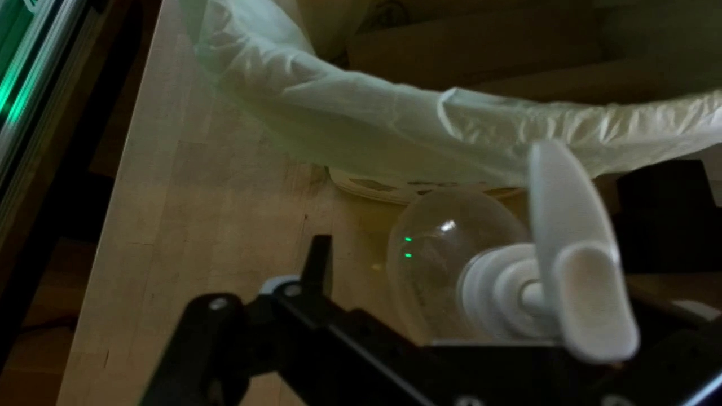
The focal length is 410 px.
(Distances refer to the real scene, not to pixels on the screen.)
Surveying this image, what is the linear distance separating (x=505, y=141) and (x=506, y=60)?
155 mm

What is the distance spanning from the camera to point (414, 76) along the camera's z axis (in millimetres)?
277

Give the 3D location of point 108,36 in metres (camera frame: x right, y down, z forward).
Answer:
(-0.324, -0.213, 0.525)

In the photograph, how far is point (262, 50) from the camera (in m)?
0.147

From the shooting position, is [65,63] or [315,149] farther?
[65,63]

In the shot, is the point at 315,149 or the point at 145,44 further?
the point at 145,44

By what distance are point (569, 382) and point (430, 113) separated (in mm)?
93

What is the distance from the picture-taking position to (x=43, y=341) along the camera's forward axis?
1064 mm

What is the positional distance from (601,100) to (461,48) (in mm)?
98

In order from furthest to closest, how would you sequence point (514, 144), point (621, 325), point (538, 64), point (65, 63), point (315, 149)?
1. point (65, 63)
2. point (538, 64)
3. point (315, 149)
4. point (514, 144)
5. point (621, 325)

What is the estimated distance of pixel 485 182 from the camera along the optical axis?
17.6 cm

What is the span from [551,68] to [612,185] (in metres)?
0.154

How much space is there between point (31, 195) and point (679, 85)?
0.596 metres

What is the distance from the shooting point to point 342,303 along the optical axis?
1.094ft

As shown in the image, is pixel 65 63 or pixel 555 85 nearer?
pixel 555 85

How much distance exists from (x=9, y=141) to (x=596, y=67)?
536mm

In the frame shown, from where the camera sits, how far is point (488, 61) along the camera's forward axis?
0.278 m

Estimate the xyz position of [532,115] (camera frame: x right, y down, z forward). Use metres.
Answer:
(0.060, -0.032, 0.147)

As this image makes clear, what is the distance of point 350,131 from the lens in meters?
0.155

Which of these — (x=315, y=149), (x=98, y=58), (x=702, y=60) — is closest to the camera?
(x=315, y=149)

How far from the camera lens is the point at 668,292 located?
350mm

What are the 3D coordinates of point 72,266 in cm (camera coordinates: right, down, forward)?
(-78.3, 16.7, 111.3)

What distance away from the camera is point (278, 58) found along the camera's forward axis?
0.147m
